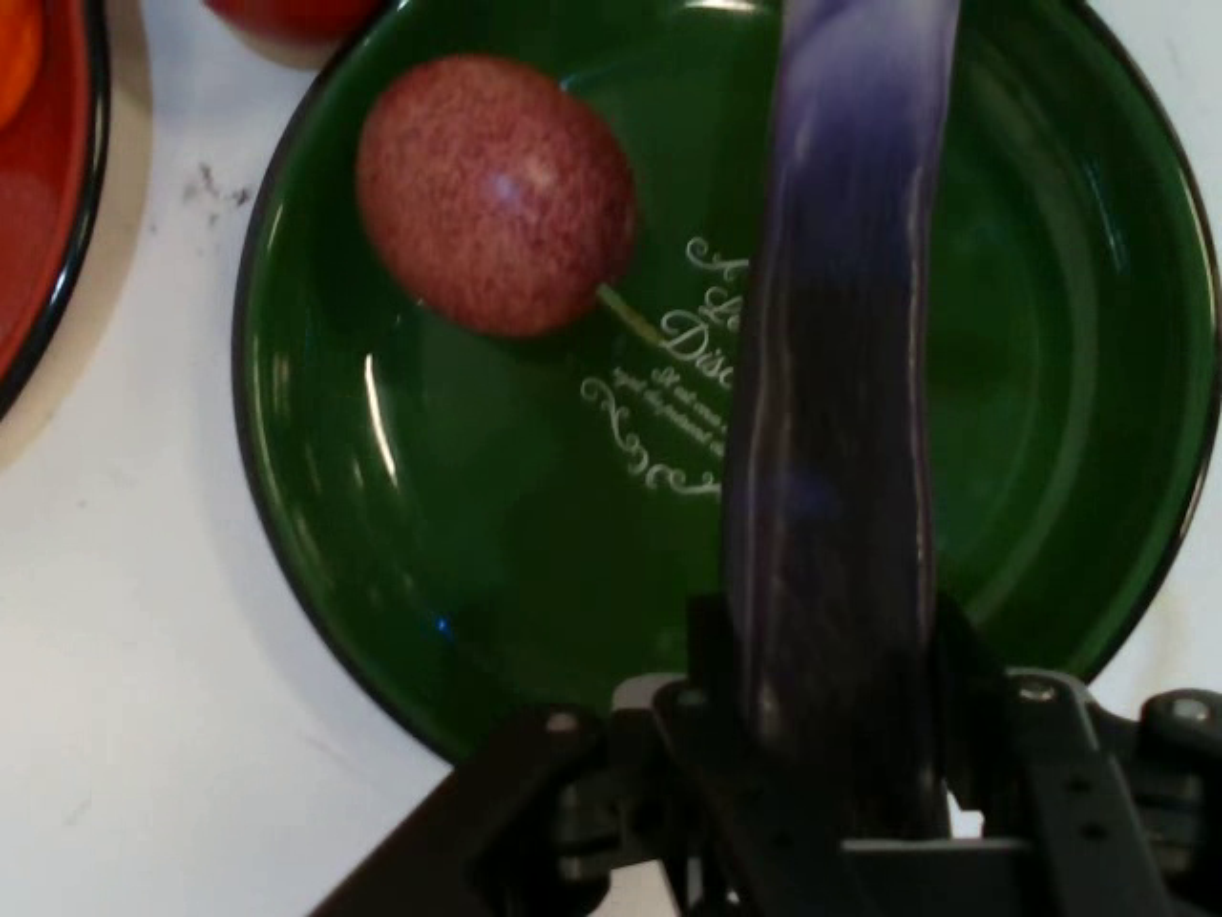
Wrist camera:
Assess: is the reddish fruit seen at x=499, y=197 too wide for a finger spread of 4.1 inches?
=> no
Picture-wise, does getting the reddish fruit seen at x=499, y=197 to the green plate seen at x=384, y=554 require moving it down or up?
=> down
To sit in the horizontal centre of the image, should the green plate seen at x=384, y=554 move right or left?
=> right
